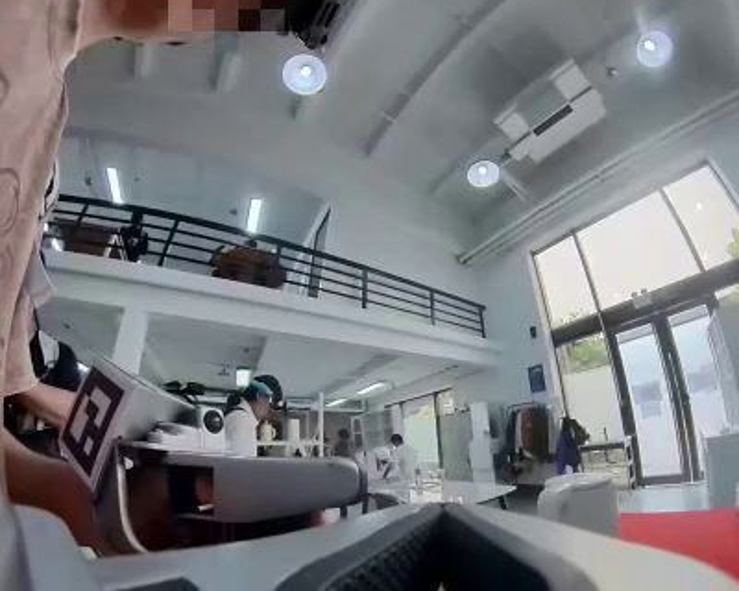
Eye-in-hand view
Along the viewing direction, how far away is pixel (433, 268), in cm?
That's 445.3 centimetres.

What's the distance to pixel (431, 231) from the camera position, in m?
Around 4.582 metres.

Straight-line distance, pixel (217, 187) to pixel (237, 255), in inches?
Looks like 81.6 inches.

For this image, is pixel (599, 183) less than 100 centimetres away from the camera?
No

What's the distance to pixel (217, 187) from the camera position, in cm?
About 444.8 centimetres.

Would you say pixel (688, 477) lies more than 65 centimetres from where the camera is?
Yes

